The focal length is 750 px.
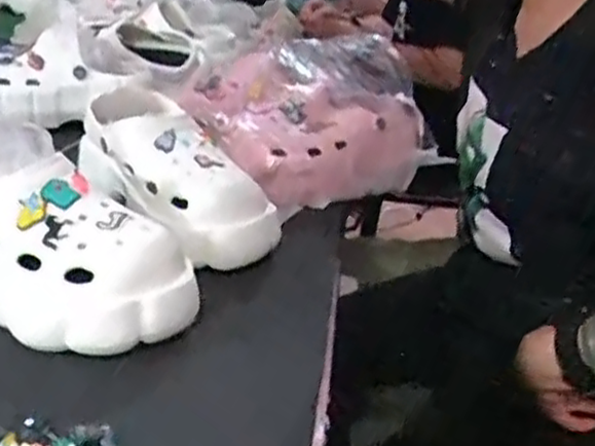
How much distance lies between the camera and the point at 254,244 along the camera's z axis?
65.8 centimetres

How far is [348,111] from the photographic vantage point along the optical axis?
862mm

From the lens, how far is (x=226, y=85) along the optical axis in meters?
0.87

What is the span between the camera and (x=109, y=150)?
0.72m

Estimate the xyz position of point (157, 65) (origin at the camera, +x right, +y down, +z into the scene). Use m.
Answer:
(-0.189, -0.213, 1.011)

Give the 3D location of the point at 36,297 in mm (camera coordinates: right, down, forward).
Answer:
(-179, 51, 512)

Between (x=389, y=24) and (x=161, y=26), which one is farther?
(x=389, y=24)

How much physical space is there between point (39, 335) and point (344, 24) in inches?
57.43

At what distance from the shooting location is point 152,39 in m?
1.08

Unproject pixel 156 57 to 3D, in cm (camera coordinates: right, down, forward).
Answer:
(-19.3, -22.8, 102.9)

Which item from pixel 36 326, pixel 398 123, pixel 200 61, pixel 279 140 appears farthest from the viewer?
pixel 200 61

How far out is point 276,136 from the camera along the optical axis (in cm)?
80.9

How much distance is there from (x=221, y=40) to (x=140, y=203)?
66.4cm

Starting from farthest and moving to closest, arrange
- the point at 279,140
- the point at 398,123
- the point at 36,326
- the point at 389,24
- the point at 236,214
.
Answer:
1. the point at 389,24
2. the point at 398,123
3. the point at 279,140
4. the point at 236,214
5. the point at 36,326

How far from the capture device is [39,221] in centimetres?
53.6

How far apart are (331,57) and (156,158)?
1.123 ft

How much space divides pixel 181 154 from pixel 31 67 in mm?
374

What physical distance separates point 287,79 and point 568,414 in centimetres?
48.3

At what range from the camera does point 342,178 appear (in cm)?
83.0

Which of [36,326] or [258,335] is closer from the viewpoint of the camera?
[36,326]

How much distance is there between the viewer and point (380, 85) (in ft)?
2.99

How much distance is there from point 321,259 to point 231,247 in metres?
0.15

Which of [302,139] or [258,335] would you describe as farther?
[302,139]
